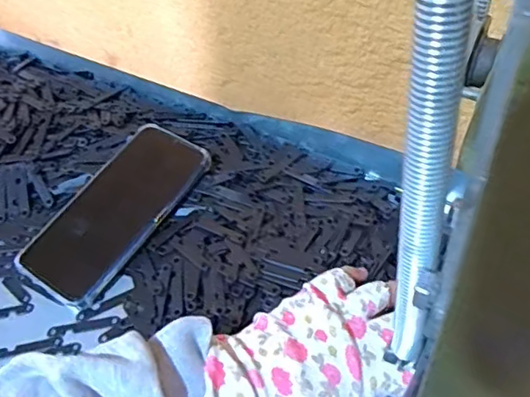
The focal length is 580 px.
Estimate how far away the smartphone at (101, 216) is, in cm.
47.6
